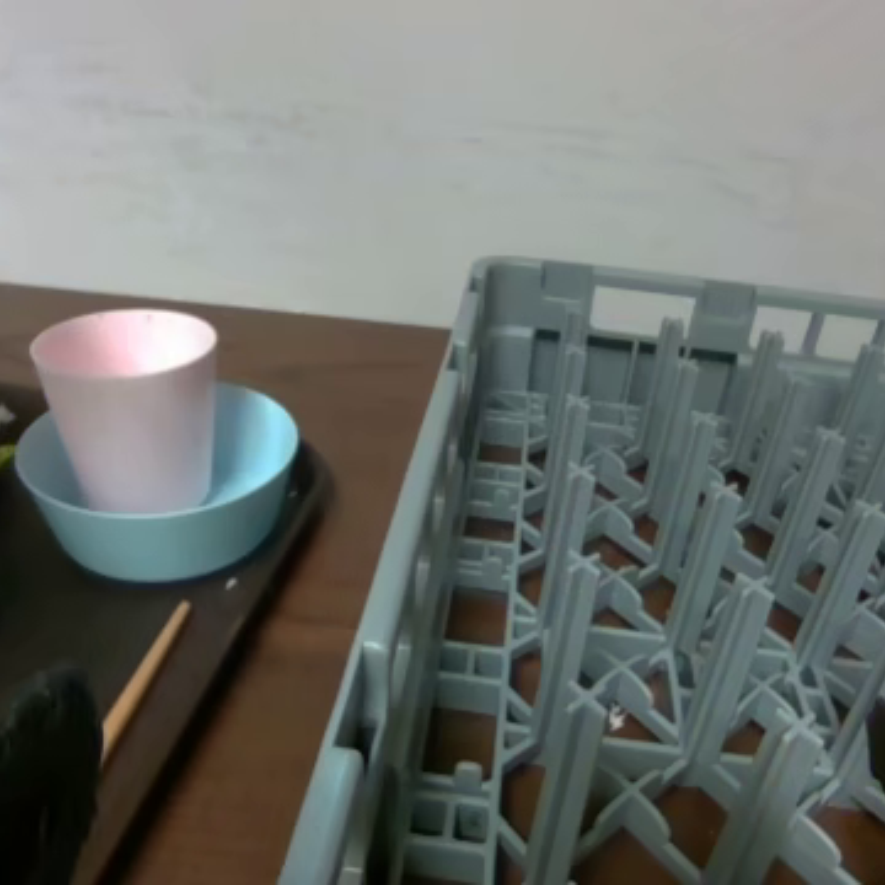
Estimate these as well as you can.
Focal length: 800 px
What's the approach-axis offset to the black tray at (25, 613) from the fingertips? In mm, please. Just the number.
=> 187
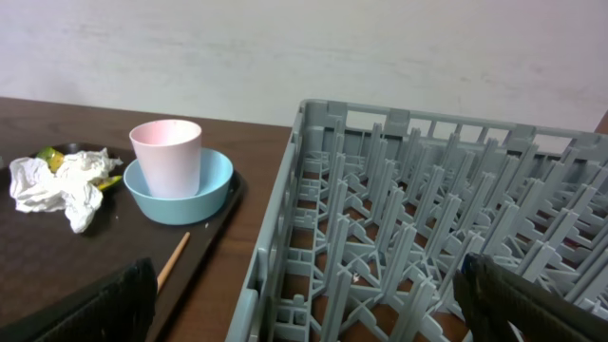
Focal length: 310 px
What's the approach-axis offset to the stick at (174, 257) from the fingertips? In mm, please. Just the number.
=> 160
